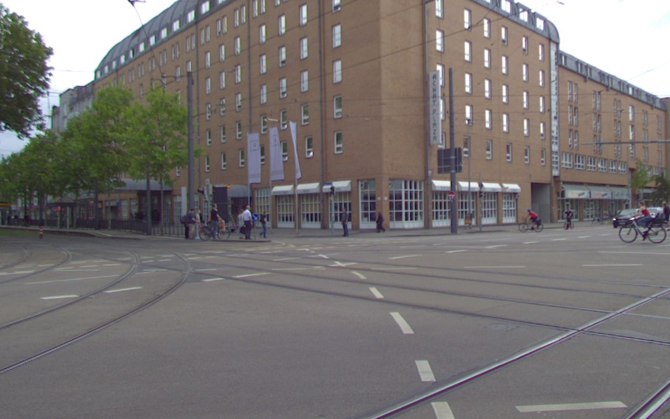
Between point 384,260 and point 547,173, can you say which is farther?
point 547,173

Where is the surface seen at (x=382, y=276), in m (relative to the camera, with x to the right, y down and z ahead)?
(1.11, 1.48, 13.11)

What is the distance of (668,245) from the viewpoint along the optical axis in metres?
20.4

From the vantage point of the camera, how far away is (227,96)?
197 ft

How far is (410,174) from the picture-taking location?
44.1m

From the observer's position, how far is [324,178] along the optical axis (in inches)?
1849

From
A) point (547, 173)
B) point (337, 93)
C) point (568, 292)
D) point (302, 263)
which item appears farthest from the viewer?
point (547, 173)

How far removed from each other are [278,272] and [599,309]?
8.17 meters

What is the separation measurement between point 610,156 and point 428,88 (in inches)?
1663

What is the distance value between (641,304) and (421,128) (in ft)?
124

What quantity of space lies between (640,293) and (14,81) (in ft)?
159

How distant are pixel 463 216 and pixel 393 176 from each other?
10270 millimetres

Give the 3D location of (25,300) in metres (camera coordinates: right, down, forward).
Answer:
(-5.42, 1.56, 10.53)

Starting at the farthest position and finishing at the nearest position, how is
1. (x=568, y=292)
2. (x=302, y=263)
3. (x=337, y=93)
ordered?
(x=337, y=93) > (x=302, y=263) > (x=568, y=292)

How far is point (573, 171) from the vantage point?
6627 cm

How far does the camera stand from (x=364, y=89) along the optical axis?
141 feet

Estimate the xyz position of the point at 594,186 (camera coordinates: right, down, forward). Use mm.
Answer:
(33223, -2852, 71641)

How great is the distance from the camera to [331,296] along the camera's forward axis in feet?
33.1

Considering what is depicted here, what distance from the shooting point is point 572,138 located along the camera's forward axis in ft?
218

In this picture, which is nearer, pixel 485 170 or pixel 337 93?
pixel 337 93

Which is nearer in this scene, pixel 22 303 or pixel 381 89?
pixel 22 303

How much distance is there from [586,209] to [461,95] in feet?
104

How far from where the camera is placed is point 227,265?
55.6 feet
